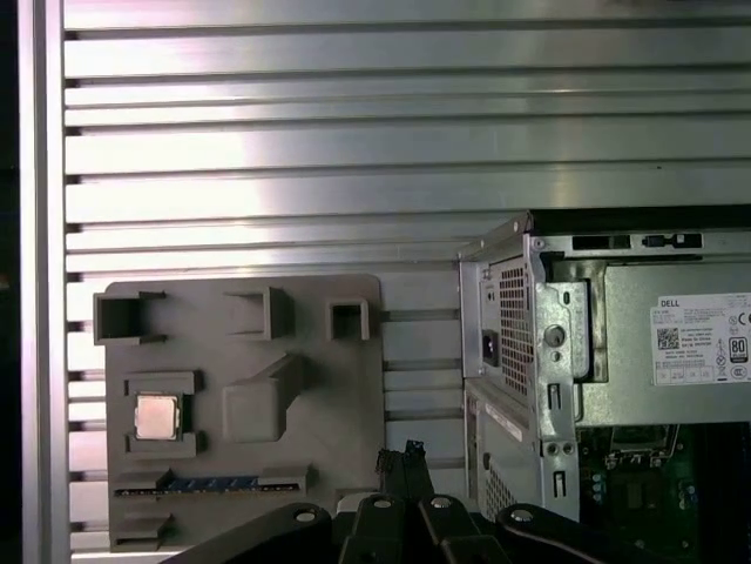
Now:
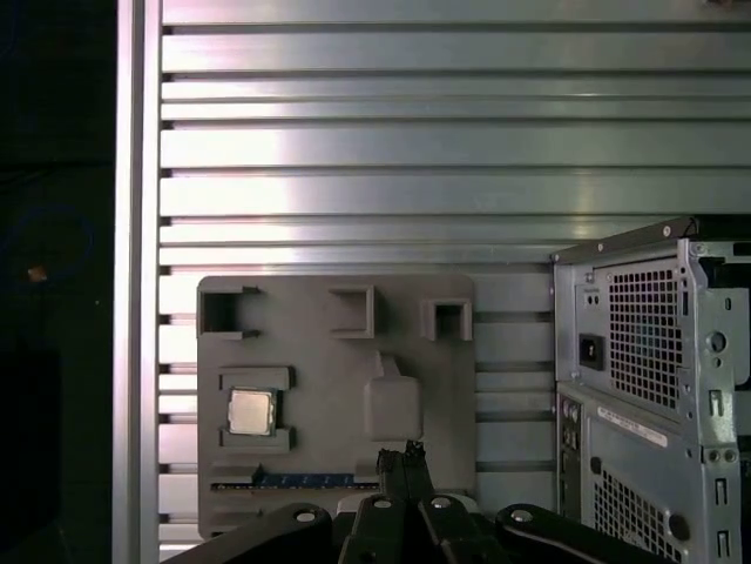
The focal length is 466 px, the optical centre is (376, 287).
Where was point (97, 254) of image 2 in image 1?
hidden
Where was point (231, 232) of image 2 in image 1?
[139, 237]
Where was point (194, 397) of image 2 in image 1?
[103, 404]
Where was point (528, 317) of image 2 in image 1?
[439, 315]
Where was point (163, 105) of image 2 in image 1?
[67, 111]
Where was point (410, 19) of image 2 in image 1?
[313, 20]
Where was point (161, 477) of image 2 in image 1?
[72, 485]
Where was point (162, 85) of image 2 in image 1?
[65, 91]
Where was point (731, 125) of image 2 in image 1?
[634, 119]
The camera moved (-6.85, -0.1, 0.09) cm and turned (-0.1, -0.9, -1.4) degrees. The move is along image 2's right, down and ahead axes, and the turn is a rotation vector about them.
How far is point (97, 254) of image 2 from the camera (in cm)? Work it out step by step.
In image 1: hidden, so can't triangulate
Depth ~ 122.6 cm
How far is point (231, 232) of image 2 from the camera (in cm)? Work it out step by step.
In image 1: (139, 237)
Lens distortion: small
Without the rotation = (139, 237) rotated by (0.1, 0.9, 1.4) degrees = (149, 231)
Disparity in x = 149 - 231 = -82 px
Pixels from centre = 149 - 376 = -227 px
Depth = (focal length * move right - pixels from centre * move ahead) / disparity = (466 * (-6.85) - (-227) * 0.09) / (-82) = (-3192.1 - (-20.43)) / (-82) = -3171.67 / (-82) = 38.7 cm
